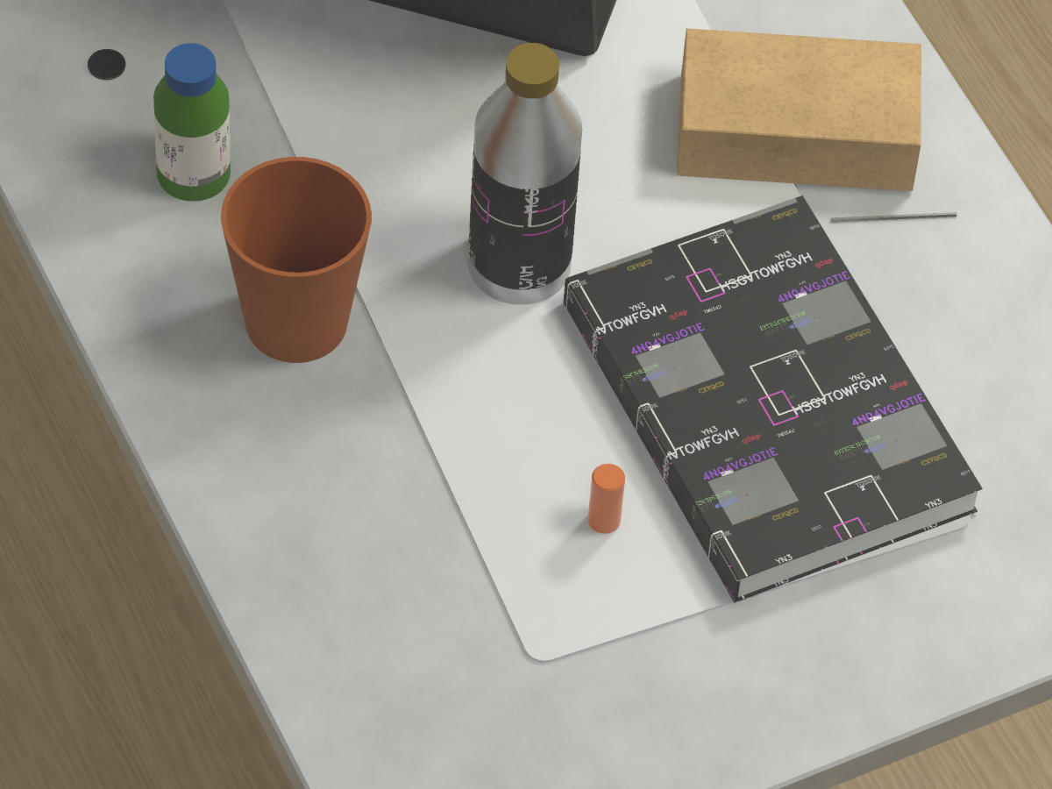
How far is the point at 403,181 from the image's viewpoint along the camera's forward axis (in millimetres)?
2772

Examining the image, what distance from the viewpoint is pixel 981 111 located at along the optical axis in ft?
12.01

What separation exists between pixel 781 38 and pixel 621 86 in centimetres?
10.5

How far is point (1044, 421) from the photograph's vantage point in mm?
2693

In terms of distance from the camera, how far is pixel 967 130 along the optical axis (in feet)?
9.24

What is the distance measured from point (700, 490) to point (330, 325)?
0.24 m

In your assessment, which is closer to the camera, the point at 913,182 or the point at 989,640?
the point at 989,640

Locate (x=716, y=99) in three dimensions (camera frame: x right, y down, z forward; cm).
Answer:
(11.4, -17.7, 275.9)

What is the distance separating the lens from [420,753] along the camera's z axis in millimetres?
2548

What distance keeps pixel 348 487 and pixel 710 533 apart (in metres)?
0.21

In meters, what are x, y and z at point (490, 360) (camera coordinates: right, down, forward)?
(-0.021, -0.020, 2.699)

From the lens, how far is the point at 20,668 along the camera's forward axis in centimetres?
332.9

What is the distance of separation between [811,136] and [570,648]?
0.37 meters

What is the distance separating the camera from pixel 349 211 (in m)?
2.66

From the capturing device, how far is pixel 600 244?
275.1cm

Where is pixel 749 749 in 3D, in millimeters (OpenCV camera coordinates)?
(124, 197, 2558)

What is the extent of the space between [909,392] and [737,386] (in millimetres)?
100

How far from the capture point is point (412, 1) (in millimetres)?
2833

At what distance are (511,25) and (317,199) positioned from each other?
21.9cm
